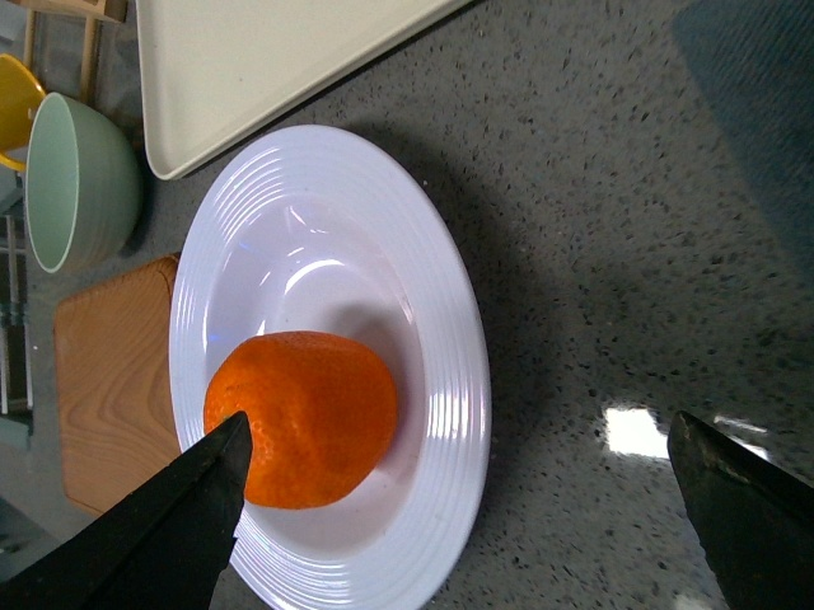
Operator: For the part of the wooden board seen at (111, 327) to be deleted by the crop, which half of the frame should be trimmed off, right or left?
Robot: left
Operator: Would rotating the camera to the right push the wooden board seen at (111, 327) further from the centre of view?
Robot: yes
